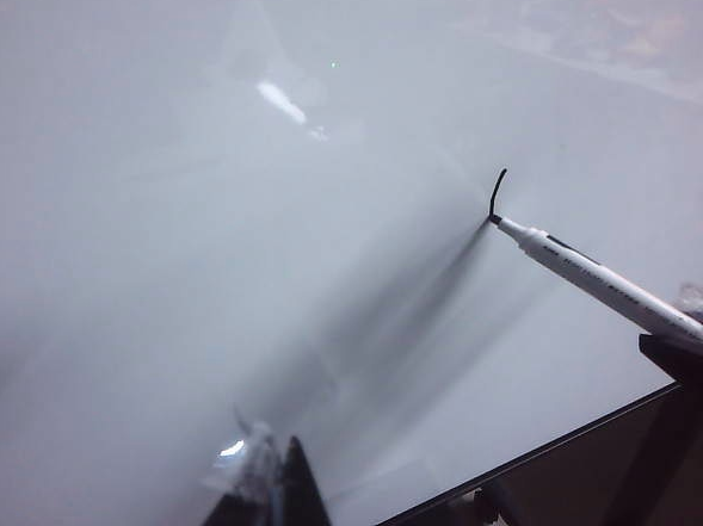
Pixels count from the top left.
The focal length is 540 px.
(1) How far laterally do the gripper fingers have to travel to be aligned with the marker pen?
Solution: right 5.2 inches
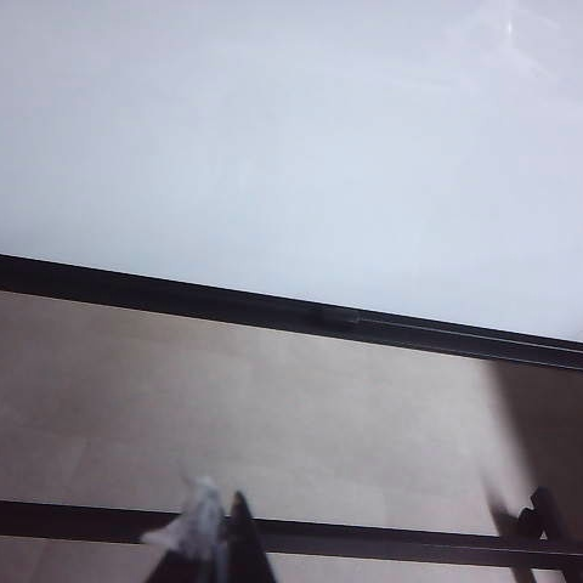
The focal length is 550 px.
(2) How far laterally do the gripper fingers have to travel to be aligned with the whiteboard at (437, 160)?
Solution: right 4.8 inches
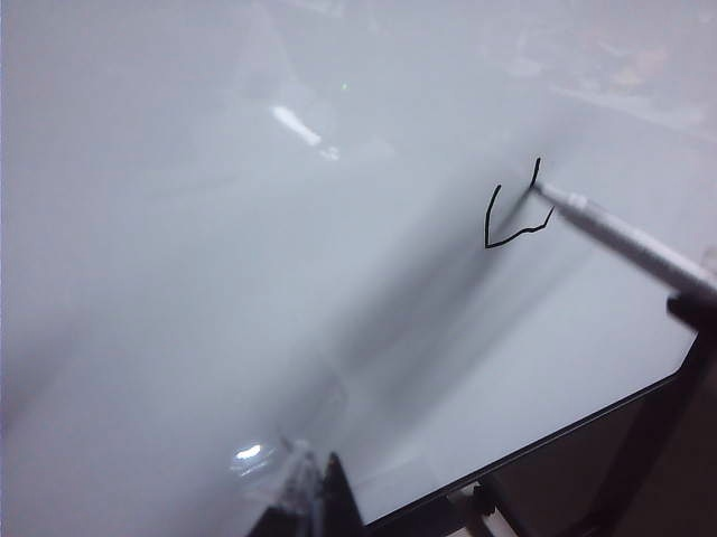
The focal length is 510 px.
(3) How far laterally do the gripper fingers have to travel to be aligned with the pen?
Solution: right 6.1 inches
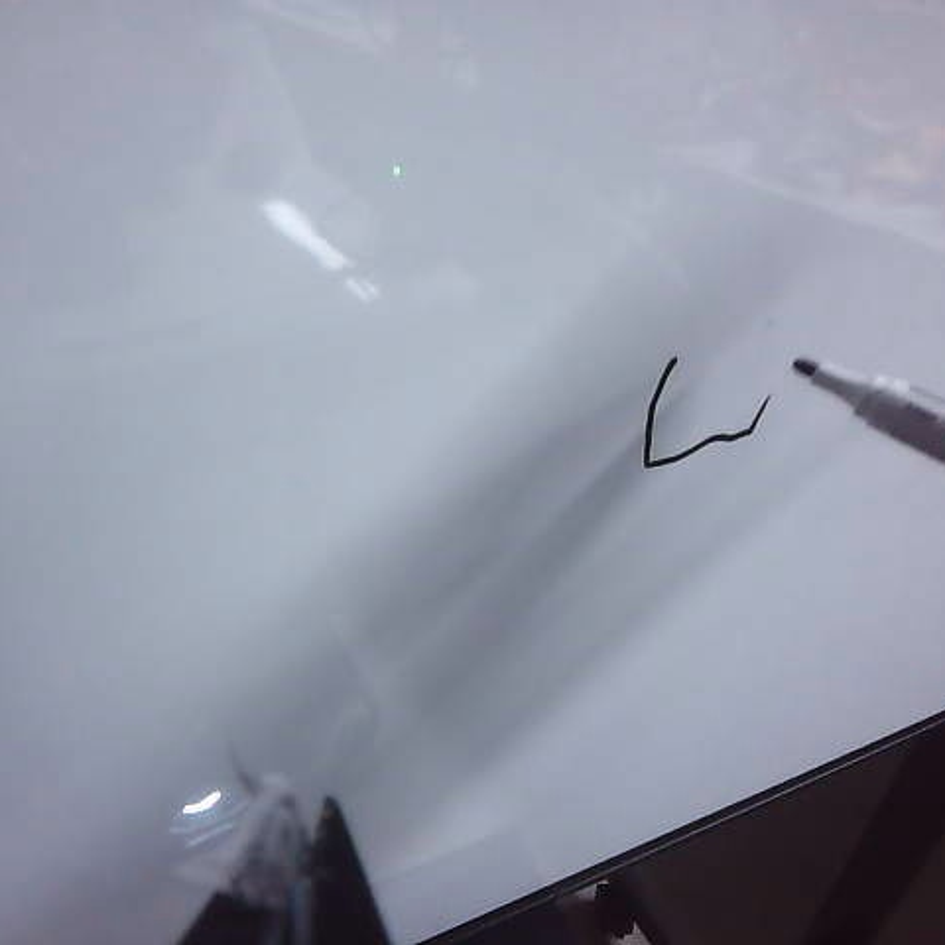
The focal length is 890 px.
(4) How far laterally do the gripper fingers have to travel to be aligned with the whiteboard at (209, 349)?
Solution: left 1.5 inches
